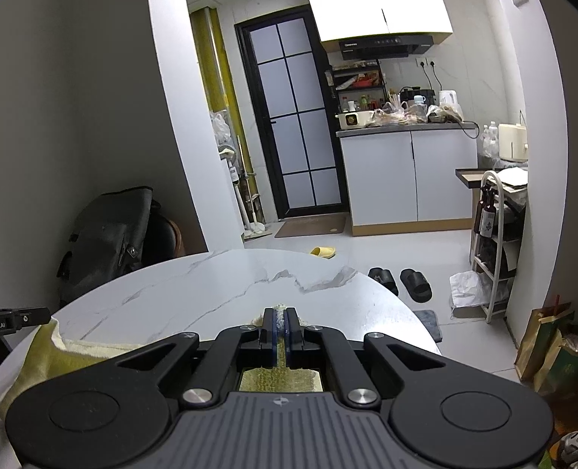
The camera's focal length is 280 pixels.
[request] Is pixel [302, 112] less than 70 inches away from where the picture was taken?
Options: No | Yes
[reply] No
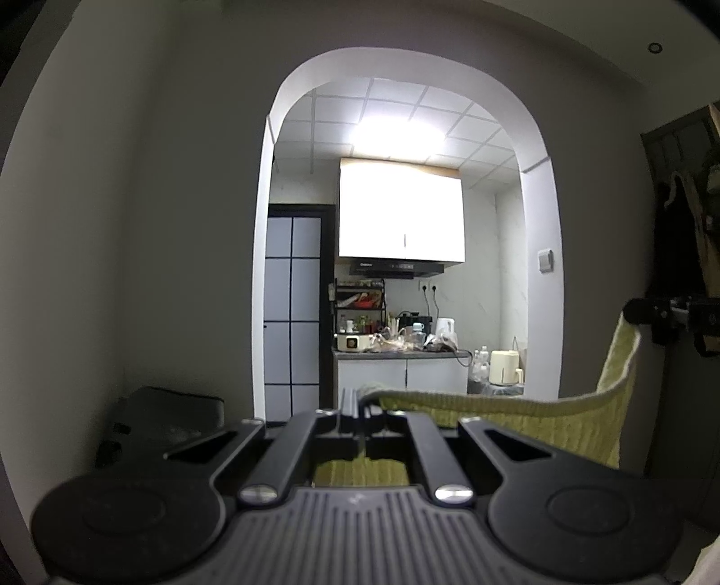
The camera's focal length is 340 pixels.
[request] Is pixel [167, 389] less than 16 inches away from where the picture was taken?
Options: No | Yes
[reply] No
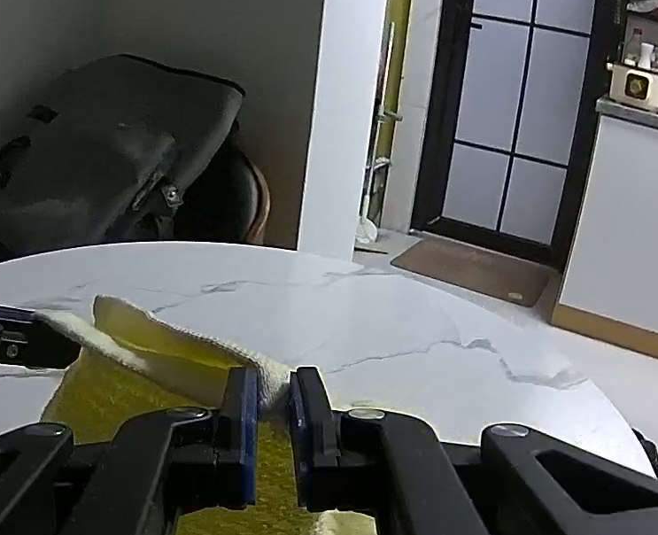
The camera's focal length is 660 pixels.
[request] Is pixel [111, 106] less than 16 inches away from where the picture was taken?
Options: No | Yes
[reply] No
